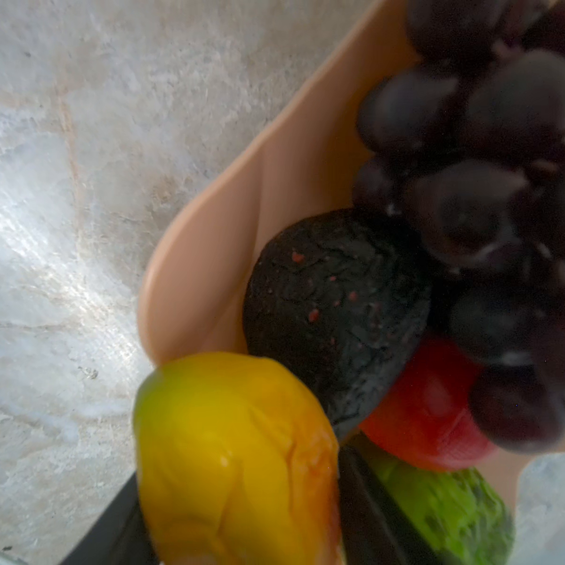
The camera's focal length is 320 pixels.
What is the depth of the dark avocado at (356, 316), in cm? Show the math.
True size ≈ 5.4 cm
Edge pixels: (274, 238), (405, 363)
Size in the image = √((405 − 274)² + (363 − 238)²) = 181 px
Depth = focal length × true size / size in the image = 320 × 5.4 / 181 = 9.5 cm
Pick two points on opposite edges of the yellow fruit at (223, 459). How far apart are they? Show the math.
True size ≈ 4.6 cm
Edge pixels: (137, 459), (336, 459)
Size in the image = 336 − 137 = 199 px
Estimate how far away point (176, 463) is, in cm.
6.5
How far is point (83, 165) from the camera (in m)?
0.117
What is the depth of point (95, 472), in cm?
16.5
